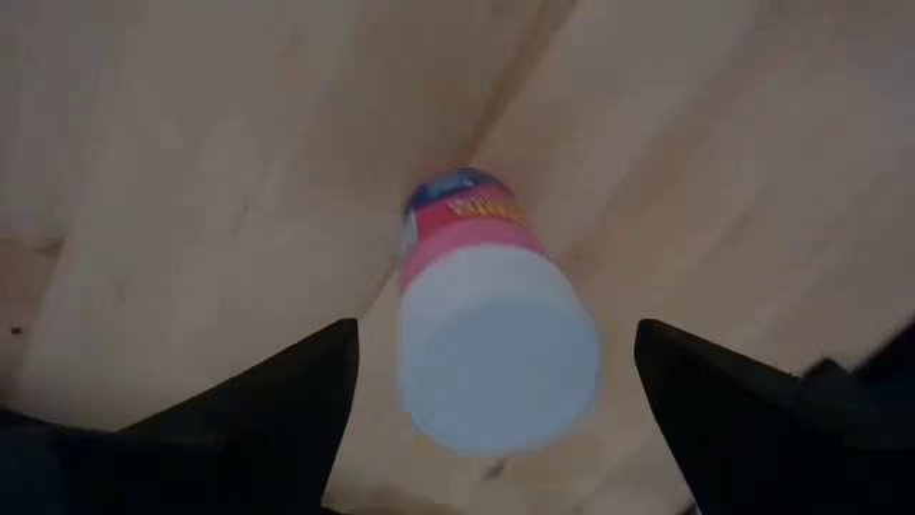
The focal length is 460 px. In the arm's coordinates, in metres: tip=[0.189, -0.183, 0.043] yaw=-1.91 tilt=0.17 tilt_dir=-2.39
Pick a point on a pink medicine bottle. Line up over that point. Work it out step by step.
Pink medicine bottle: at (492, 344)
Where the gripper would land: (503, 342)
Error right in the image ≈ -0.007 m
Error up in the image ≈ 0.013 m
Image right, in the arm's axes = (cos(yaw), sin(yaw)) = (cos(-1.91), sin(-1.91)) = (-0.333, -0.943)
Image up, in the arm's axes = (-sin(yaw), cos(yaw)) = (0.943, -0.333)
Move = error right * image right + error up * image up = -0.007 * (-0.333, -0.943) + 0.013 * (0.943, -0.333) = (0.015, 0.002) m
New position = tip + move = (0.189, -0.183) + (0.015, 0.002) = (0.204, -0.181) m
Length of the move = sqrt(0.015^2 + 0.002^2) = 0.015 m
Lined up before the move (within 0.02 m)? 0.015 < 0.02, so yes
